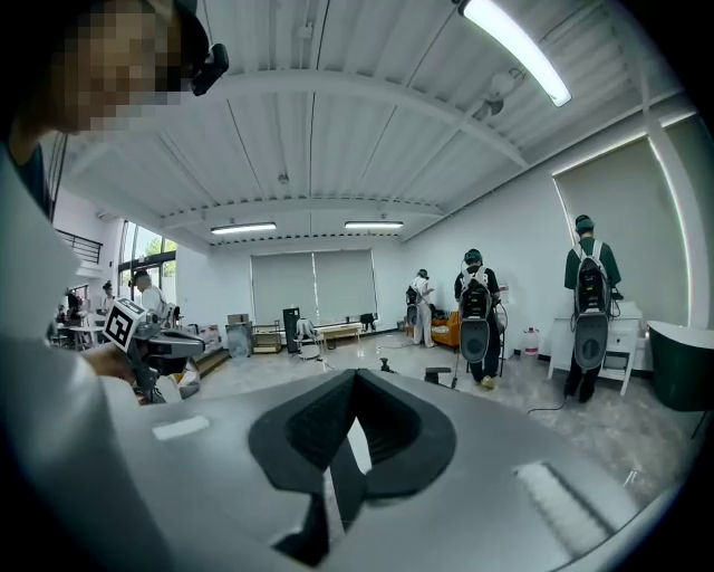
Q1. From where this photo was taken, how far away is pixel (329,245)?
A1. 16.1 feet

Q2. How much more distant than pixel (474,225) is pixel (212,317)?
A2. 3.8 feet

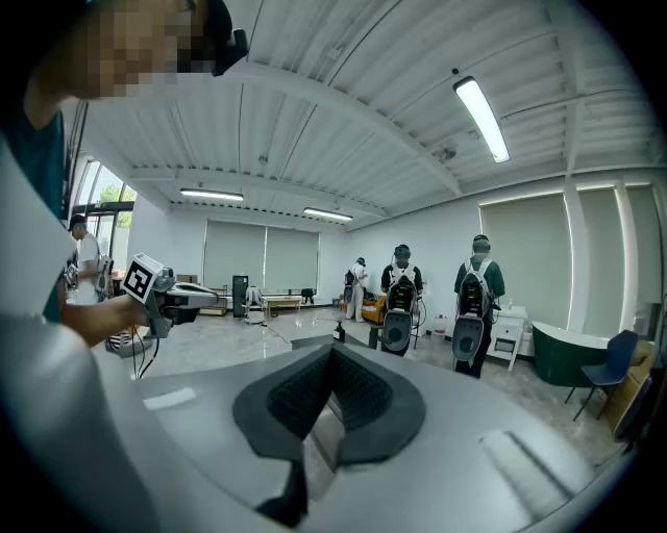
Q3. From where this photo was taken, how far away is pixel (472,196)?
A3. 7.5 feet

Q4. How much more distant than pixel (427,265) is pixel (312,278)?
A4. 7.4 feet

